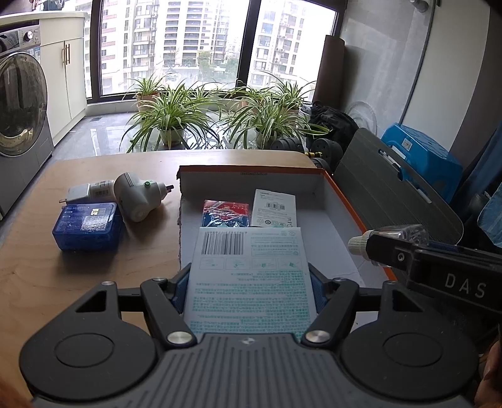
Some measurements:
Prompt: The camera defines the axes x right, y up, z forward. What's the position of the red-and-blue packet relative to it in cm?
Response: (-3.1, 0.0, 29.5)

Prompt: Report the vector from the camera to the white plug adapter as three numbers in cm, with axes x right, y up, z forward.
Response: (-13.9, 2.3, 26.9)

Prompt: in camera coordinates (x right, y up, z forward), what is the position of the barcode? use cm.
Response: (-1.6, -1.7, 14.0)

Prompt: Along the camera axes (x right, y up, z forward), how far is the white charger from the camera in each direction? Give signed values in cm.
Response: (-23.1, 3.3, 28.0)

